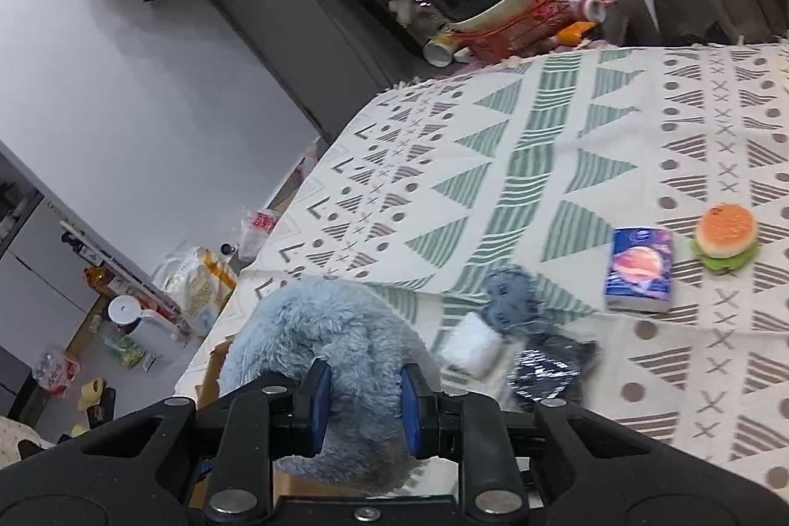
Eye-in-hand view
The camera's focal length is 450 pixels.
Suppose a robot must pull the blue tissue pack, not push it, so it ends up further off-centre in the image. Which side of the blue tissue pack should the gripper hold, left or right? right
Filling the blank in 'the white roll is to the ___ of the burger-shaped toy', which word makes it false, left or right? right
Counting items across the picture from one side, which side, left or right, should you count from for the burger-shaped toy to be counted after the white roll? left
